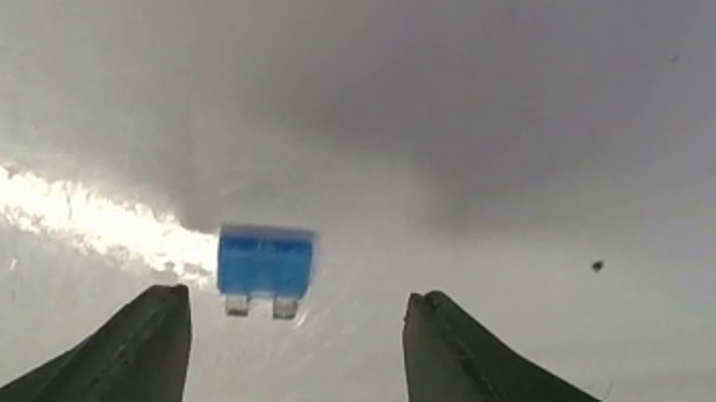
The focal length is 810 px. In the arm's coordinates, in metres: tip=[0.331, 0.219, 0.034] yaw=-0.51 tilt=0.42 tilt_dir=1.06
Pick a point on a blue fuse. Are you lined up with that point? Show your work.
Blue fuse: pixel (267, 263)
Spot straight below the gripper: (284, 256)
Gap right in the picture ≈ -0.003 m
Gap up in the picture ≈ -0.002 m
Picture right, in the arm's axes = (cos(yaw), sin(yaw)) = (cos(-0.51), sin(-0.51)) = (0.873, -0.488)
Picture up, in the arm's axes = (-sin(yaw), cos(yaw)) = (0.488, 0.873)
Move = gap right × picture right + gap up × picture up = -0.003 × (0.873, -0.488) + (-0.002) × (0.488, 0.873) = (-0.004, 0.000) m
Goal = tip + move = (0.331, 0.219) + (-0.004, 0.000) = (0.327, 0.219) m
Distance to move = √((-0.004)² + 0.000²) = 0.004 m
Lined up (within 0.02 m)? 0.004 < 0.02, so yes
